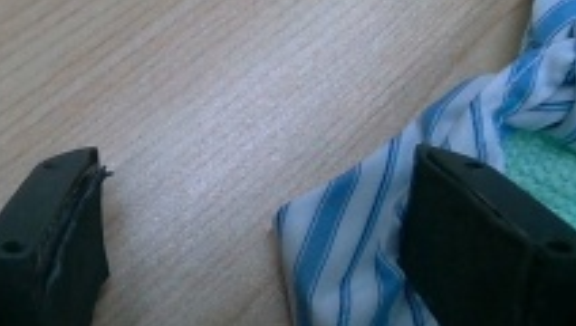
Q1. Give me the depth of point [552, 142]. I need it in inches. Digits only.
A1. 4.5

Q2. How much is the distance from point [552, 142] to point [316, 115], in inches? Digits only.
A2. 1.7

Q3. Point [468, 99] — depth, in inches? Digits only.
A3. 4.1

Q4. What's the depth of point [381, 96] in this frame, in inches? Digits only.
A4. 5.0

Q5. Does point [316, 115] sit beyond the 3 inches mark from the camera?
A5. yes

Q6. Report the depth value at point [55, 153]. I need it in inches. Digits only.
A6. 4.4

